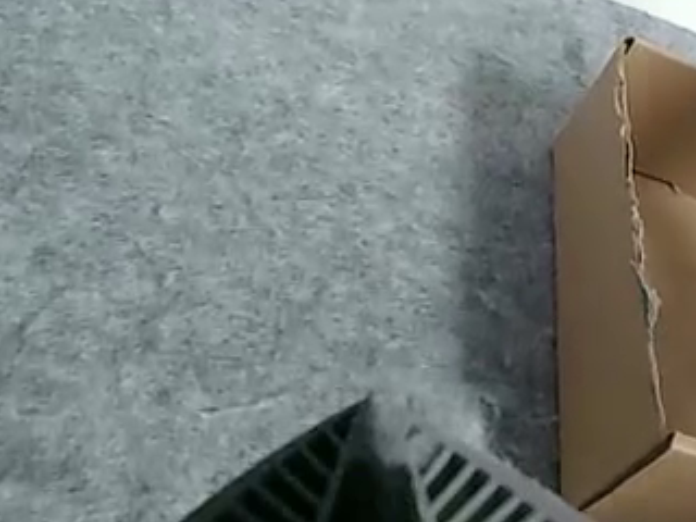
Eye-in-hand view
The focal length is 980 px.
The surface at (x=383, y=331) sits 10.8in from the camera.
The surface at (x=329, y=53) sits 13.3in from the camera.
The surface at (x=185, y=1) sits 12.9in from the camera.
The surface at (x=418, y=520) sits 4.1in from the camera.
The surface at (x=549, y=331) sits 11.7in from the camera.
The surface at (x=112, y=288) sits 10.0in from the camera.
